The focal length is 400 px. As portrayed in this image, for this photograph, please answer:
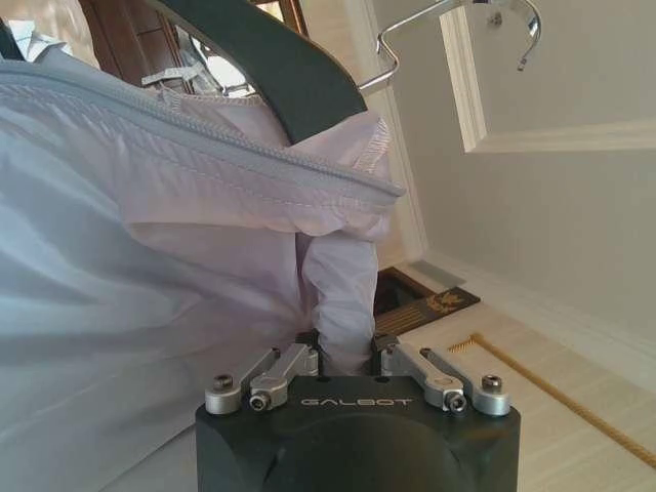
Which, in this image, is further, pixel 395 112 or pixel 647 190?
pixel 395 112

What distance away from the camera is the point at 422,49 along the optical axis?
287.8 cm

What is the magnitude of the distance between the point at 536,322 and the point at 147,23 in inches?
122.33

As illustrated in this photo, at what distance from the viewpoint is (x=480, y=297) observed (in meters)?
2.870

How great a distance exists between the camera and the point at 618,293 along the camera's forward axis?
6.590 ft

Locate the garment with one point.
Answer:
(155, 204)

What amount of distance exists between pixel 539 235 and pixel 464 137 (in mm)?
846

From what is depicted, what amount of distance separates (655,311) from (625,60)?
44.76 inches

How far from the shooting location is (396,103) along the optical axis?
3.544 m

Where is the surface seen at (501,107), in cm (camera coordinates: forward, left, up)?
(251.7, -112.8, 89.8)

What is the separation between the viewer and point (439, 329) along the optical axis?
104.53 inches

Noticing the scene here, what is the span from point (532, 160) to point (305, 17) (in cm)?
219.3

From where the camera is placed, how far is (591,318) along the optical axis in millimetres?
2219

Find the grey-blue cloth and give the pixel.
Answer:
(344, 287)

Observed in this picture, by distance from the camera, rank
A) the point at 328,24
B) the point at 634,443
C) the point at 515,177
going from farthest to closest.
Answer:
the point at 328,24 → the point at 515,177 → the point at 634,443

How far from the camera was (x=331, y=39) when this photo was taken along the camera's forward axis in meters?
3.376

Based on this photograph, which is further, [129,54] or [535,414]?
[129,54]

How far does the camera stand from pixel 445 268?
3.518m

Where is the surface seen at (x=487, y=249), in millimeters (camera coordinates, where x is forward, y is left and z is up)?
(2997, -1230, -3)
